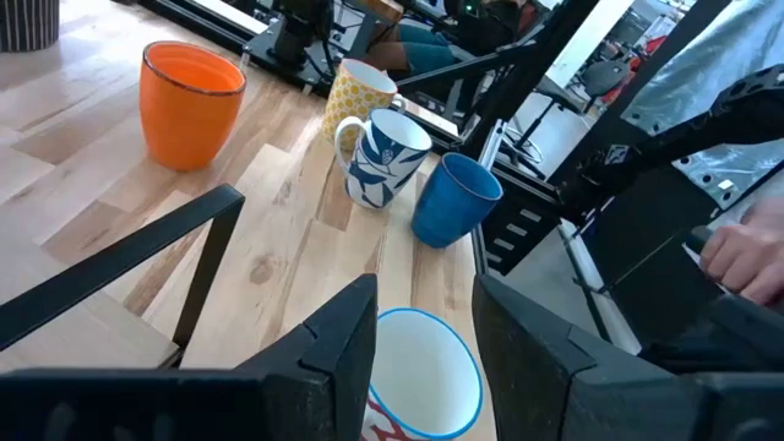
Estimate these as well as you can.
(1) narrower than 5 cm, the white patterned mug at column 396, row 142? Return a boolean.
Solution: false
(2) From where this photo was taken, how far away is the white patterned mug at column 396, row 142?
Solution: ~449 mm
